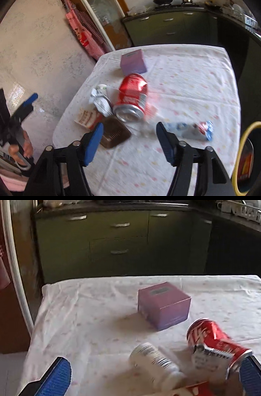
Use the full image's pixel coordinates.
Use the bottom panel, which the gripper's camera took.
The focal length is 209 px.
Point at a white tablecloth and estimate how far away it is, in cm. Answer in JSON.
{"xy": [93, 323], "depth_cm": 40.6}
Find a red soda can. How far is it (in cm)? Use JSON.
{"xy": [217, 342], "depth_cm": 29.4}
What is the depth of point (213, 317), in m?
0.452
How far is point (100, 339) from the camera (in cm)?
37.1
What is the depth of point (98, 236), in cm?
149.0
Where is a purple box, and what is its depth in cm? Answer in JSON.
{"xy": [165, 305], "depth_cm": 38.4}
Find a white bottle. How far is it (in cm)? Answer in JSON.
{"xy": [156, 366], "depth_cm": 27.4}
